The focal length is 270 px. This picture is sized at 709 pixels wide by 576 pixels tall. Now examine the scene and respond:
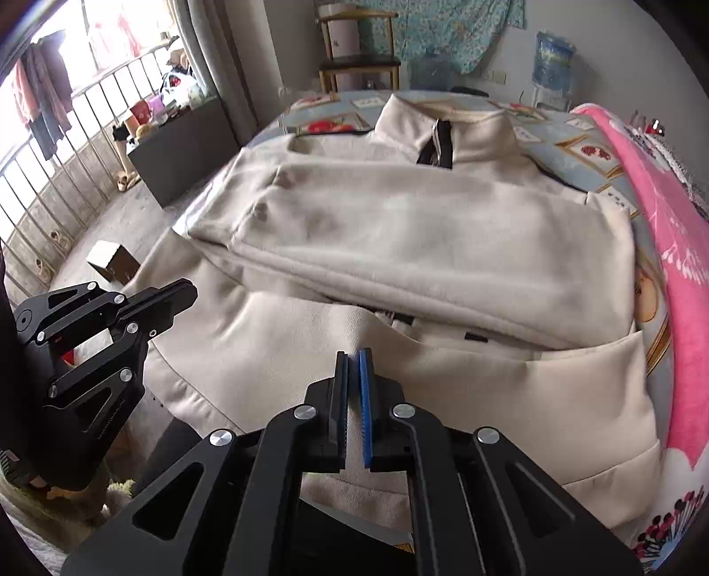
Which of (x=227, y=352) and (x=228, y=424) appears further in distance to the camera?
(x=227, y=352)

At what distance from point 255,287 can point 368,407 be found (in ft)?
0.482

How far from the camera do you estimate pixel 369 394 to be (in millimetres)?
89

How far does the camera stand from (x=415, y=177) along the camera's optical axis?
24.7 centimetres

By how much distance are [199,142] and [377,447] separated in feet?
5.102

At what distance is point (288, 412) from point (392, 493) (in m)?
0.078

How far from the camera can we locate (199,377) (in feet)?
0.511

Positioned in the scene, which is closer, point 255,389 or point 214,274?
point 255,389

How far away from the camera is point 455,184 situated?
0.781 ft

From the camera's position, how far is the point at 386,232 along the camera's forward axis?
22.0cm

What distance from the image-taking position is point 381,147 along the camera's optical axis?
30.3cm

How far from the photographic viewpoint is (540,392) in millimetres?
123

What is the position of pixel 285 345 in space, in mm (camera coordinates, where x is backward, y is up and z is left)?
(-156, -31, 39)

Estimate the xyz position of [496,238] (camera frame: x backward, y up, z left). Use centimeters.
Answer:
(-20.0, 4.6, -12.0)

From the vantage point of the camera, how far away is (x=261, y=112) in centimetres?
144.7

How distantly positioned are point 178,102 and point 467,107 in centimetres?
138.2

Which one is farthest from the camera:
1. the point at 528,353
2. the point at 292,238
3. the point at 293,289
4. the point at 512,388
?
the point at 292,238

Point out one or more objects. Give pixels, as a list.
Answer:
- pink blanket (664,222)
